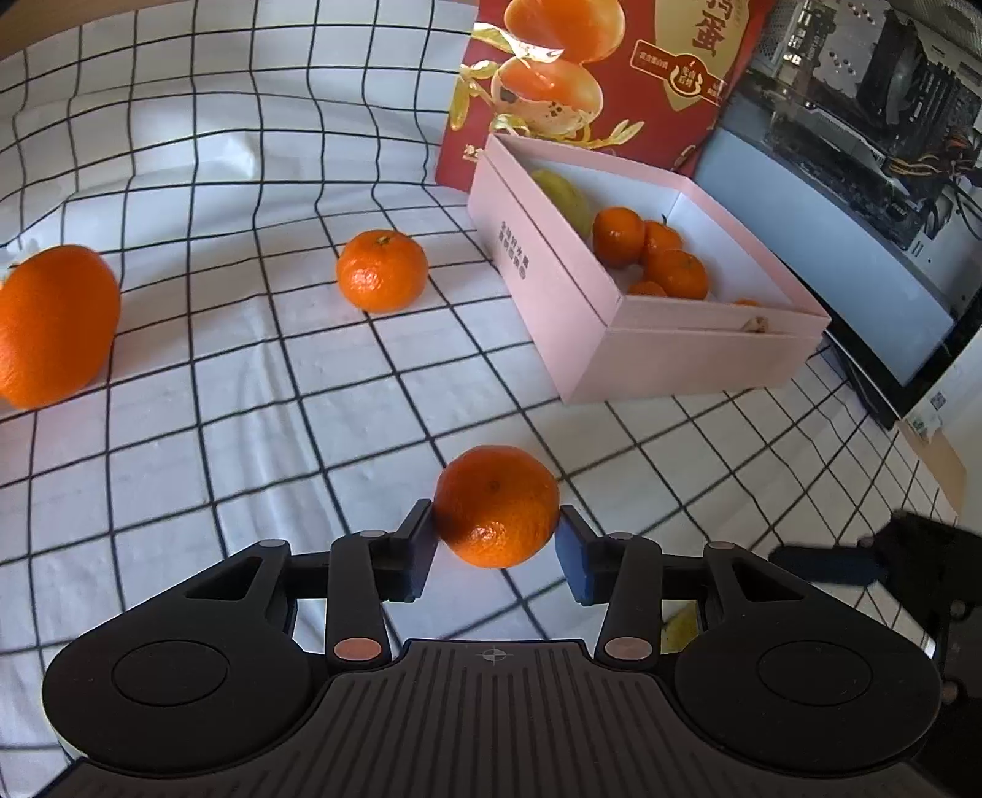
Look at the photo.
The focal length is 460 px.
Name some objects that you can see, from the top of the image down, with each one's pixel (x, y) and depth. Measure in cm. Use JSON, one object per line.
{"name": "red gift bag", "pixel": [645, 81], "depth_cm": 28.3}
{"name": "green fruit", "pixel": [569, 200], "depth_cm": 26.8}
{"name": "pink box", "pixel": [758, 325], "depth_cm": 22.1}

